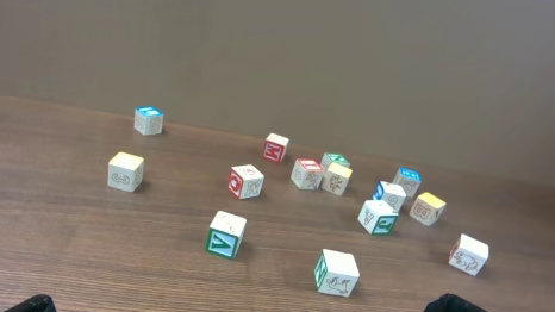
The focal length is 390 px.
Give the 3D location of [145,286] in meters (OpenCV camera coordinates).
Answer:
(-0.108, 0.107, 0.305)

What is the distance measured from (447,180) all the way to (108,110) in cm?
57.0

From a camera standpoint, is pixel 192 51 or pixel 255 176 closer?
pixel 255 176

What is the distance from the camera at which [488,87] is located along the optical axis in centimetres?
66.7

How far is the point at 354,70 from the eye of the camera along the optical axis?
61.8 cm

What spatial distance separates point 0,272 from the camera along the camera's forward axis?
27.7cm

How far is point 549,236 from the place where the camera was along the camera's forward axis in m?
0.59

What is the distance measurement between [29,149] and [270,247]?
12.11 inches

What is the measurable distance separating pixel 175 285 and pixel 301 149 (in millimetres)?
374

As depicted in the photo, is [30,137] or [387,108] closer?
[30,137]

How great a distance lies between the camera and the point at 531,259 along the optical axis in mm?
517

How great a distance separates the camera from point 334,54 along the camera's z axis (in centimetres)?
60.1

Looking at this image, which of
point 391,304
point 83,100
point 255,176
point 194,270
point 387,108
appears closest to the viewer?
point 194,270

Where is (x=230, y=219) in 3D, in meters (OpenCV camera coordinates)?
(-0.046, 0.062, 0.369)

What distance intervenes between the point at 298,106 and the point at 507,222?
0.36 m

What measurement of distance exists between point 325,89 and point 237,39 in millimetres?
159

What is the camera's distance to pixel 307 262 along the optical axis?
38.9 centimetres

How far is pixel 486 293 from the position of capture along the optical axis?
1.380 ft

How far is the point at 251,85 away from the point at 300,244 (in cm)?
28.7

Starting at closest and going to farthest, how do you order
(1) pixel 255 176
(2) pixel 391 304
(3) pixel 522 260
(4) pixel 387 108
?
(2) pixel 391 304, (1) pixel 255 176, (3) pixel 522 260, (4) pixel 387 108

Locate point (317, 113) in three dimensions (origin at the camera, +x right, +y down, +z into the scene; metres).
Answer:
(0.063, -0.068, 0.643)

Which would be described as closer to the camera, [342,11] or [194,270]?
[194,270]

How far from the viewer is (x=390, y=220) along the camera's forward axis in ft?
1.52
